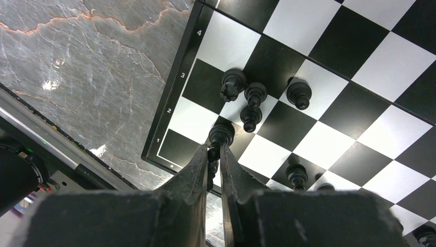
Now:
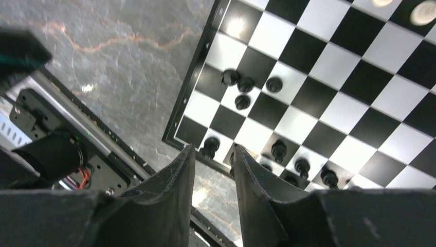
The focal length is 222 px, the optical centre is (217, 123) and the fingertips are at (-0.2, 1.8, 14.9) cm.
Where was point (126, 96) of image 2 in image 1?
[88, 99]
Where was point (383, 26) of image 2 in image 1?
out of view
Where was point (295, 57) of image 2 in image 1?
[333, 55]
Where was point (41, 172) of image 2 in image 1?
out of view
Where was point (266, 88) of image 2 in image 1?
[286, 99]
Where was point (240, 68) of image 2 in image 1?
[249, 68]
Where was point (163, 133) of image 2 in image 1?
[143, 146]
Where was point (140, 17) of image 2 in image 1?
out of view
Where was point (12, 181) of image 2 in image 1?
out of view
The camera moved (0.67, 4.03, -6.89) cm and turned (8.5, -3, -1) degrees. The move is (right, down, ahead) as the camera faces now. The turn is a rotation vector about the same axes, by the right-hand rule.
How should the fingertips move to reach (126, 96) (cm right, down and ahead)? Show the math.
Match in image 1: (88, 99)
Lens distortion: small
Without the rotation = (88, 99) rotated by (-8.5, 3, 1) degrees = (104, 130)
Parallax in y = 130 − 96 = 34 px
Pixels from centre = 130 − 123 = 7 px
Depth = (focal length × move down − pixels from centre × move ahead) / parallax = (222 × 4.03 − 7 × (-6.89)) / 34 = (894.66 − (-48.23)) / 34 = 942.89 / 34 = 27.7 cm
Right of the camera = (x − centre x) × depth / focal length = (126 − 217) × 27.7 / 222 = -11.4 cm
Down from the camera = (y − centre y) × depth / focal length = (96 − 123) × 27.7 / 222 = -3.4 cm
Offset = (right, down, depth) − fingertips = (-11.4, -3.4, 27.7) − (-0.2, 1.8, 14.9) = (-11.2, -5.2, 12.8) cm
Between the fingers? no
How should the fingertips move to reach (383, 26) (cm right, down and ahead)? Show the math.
Match in image 1: out of view, so can't triangulate
Depth ≈ 18.1 cm
Right of the camera ≈ 13.7 cm
Down from the camera ≈ -8.0 cm
Offset = (right, down, depth) − fingertips = (13.7, -8.0, 18.1) − (-0.2, 1.8, 14.9) = (13.9, -9.8, 3.2) cm
Between the fingers? no
